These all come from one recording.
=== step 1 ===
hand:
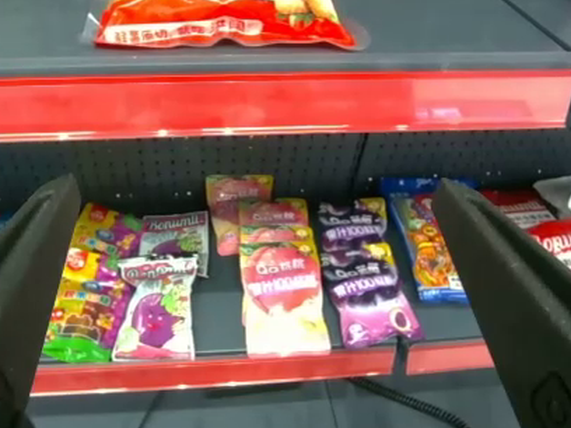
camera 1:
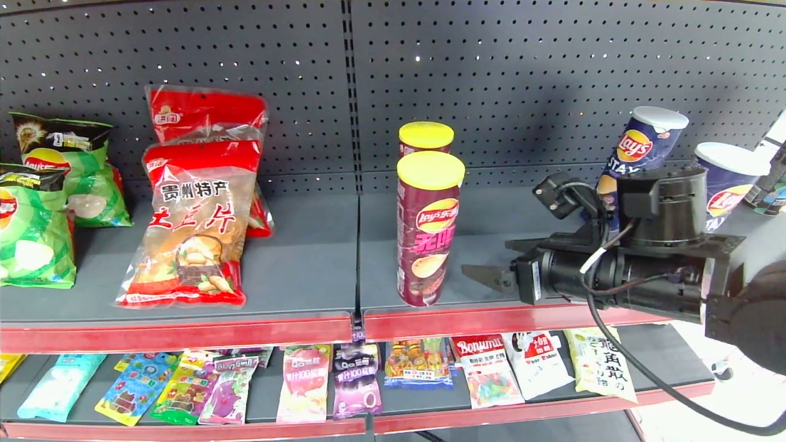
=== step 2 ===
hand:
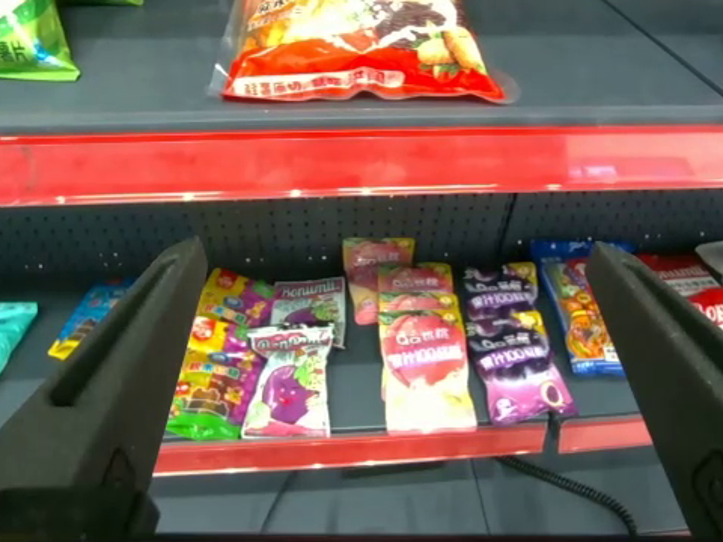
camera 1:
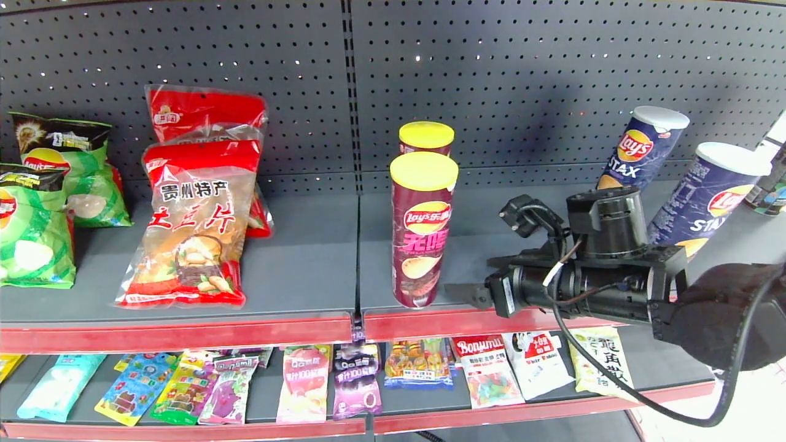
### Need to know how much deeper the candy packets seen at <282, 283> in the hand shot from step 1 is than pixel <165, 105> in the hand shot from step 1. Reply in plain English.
The gap is 360 millimeters.

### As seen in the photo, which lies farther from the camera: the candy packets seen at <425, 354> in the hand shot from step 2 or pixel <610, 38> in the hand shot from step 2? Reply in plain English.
The candy packets seen at <425, 354> in the hand shot from step 2, by depth.

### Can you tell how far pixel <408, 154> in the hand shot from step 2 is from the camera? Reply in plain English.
Looks like 305 millimeters.

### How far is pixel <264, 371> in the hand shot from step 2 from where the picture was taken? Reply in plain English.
It's about 624 millimeters away.

